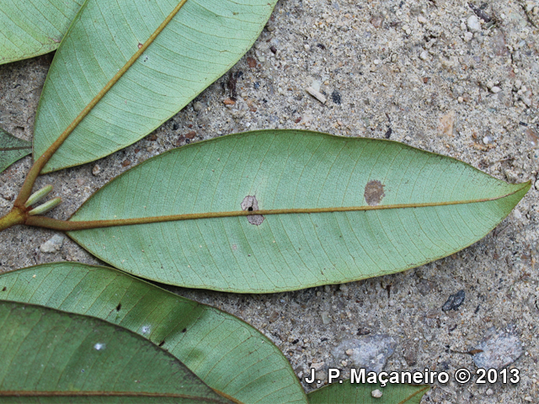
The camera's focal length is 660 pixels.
range to the leaf midrib at (223,215) ... 5.9 inches.
further back: the spot at (232,332) or the spot at (381,57) ... The spot at (381,57).
the pebble at (366,351) camera range ... 6.5 inches.
the green leaf at (290,211) distance from lens ... 6.0 inches.
the spot at (205,347) depth ... 5.9 inches.
